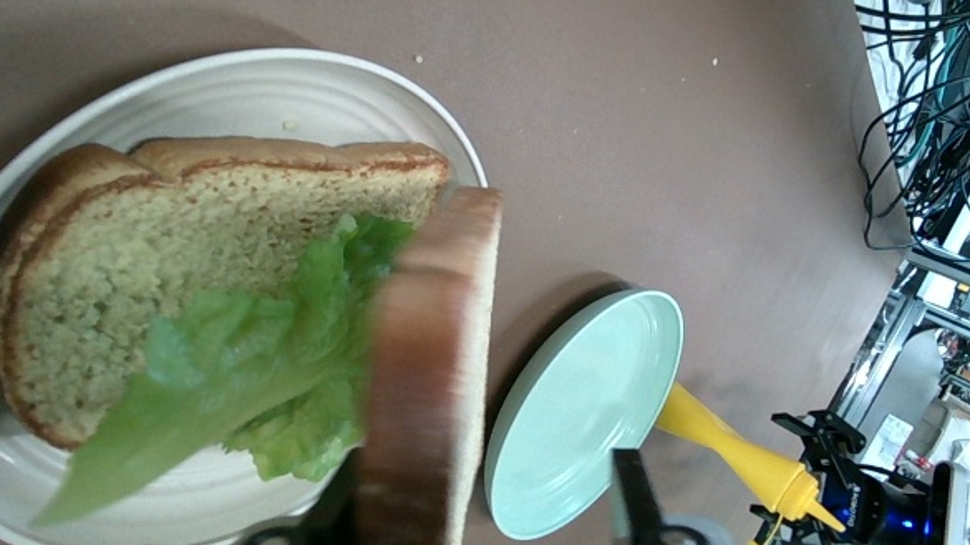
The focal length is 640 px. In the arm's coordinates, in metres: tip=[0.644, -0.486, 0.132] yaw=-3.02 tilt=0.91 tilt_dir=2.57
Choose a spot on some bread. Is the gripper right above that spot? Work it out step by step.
Bread: pixel (111, 236)
Going straight down, the gripper lands at: (315, 311)
Gap right in the picture: about -0.042 m
Gap up in the picture: about 0.042 m
Picture right, in the arm's axes = (cos(yaw), sin(yaw)) = (cos(-3.02), sin(-3.02)) = (-0.993, -0.121)
Picture up, in the arm's axes = (-sin(yaw), cos(yaw)) = (0.121, -0.993)
Move = gap right * picture right + gap up * picture up = -0.042 * (-0.993, -0.121) + 0.042 * (0.121, -0.993) = (0.047, -0.037) m
Goal = tip + move = (0.644, -0.486) + (0.047, -0.037) = (0.691, -0.523) m
Length of the move = sqrt(0.047^2 + (-0.037)^2) = 0.060 m
Lined up (within 0.02 m)? 0.060 >= 0.02, so no
